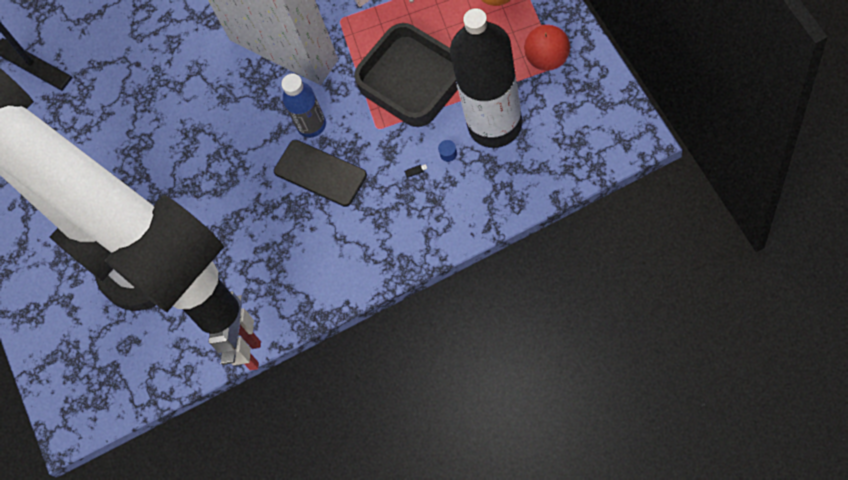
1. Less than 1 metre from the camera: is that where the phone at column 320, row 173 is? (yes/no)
no
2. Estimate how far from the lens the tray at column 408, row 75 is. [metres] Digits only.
2.05
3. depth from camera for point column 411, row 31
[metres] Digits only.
2.05
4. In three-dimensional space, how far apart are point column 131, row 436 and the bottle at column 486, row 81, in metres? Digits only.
0.75
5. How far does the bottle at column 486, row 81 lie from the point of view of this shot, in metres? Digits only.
1.78
